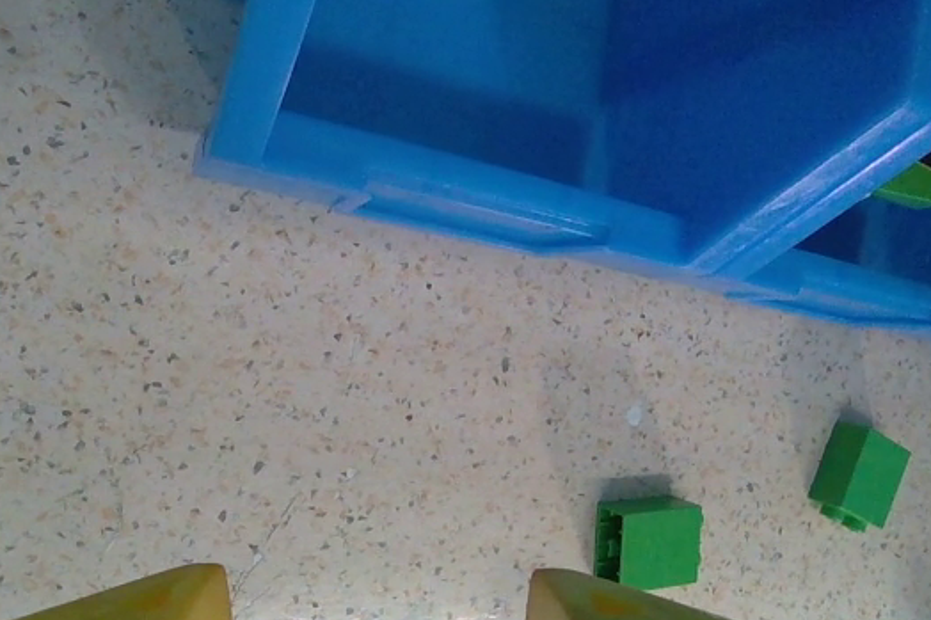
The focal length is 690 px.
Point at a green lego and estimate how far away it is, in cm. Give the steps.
Location: (862, 466)
Edges: (840, 523), (875, 432)
Apparent size = √((875 - 840)² + (523 - 432)²) = 97 px
Actual size ≈ 4.4 cm
Depth = focal length × actual size / apparent size = 690 × 4.4 / 97 = 31.3 cm
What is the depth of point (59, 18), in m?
0.193
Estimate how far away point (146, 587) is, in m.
0.082
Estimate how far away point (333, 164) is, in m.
0.165
